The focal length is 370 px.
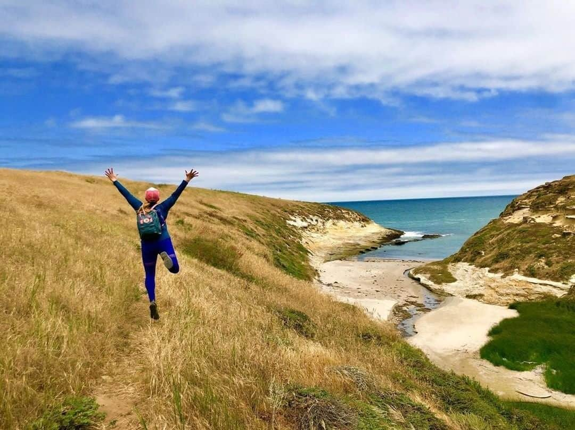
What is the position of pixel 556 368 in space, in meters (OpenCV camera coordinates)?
(11.21, 6.39, 15.46)

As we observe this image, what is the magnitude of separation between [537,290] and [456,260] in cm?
1110

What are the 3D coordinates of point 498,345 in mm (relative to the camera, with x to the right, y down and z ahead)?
(10235, 6350, 18000)

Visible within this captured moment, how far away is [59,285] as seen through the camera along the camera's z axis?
7.27 m

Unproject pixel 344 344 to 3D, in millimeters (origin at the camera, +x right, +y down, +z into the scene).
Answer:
(1724, 3950, 11289)

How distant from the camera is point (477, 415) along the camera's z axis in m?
9.12

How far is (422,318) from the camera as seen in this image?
2370 centimetres

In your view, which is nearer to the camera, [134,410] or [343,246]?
[134,410]

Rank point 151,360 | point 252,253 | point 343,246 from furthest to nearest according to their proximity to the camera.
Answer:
point 343,246
point 252,253
point 151,360

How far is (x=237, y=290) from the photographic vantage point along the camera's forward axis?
47.6 feet

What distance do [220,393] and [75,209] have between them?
72.5 ft

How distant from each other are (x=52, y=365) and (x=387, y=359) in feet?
28.5

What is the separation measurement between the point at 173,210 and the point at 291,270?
13952 millimetres

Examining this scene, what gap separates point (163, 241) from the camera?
792 centimetres

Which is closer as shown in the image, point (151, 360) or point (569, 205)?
point (151, 360)

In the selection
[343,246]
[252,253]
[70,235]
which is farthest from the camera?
[343,246]

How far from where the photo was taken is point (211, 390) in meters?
4.96

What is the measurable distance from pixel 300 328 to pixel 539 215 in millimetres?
30400

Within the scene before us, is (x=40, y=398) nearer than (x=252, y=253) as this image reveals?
Yes

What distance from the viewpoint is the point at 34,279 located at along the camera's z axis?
23.1 feet

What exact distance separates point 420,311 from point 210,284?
1739 cm

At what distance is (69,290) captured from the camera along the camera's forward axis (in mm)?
7141

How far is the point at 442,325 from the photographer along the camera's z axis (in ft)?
71.9
